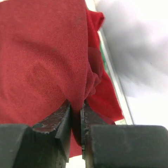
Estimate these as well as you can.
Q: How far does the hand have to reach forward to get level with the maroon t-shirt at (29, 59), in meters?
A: 0.028 meters
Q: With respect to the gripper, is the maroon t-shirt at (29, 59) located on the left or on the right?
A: Left
